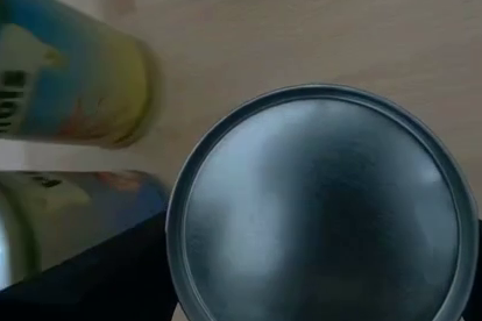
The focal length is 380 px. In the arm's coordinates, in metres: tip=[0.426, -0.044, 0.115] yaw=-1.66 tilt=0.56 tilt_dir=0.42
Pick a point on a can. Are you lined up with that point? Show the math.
Can: pixel (321, 226)
Going straight down, the gripper lands at: (321, 227)
Gap right in the image ~ 0.005 m
Gap up in the image ~ 0.001 m
Image right, in the arm's axes = (cos(yaw), sin(yaw)) = (cos(-1.66), sin(-1.66)) = (-0.089, -0.996)
Image up, in the arm's axes = (-sin(yaw), cos(yaw)) = (0.996, -0.089)
Move = gap right * image right + gap up * image up = 0.005 * (-0.089, -0.996) + 0.001 * (0.996, -0.089) = (0.001, -0.005) m
Target = tip + move = (0.426, -0.044) + (0.001, -0.005) = (0.427, -0.049) m
Length of the move = sqrt(0.001**2 + (-0.005)**2) = 0.005 m
Lined up (within 0.02 m)? 0.005 < 0.02, so yes
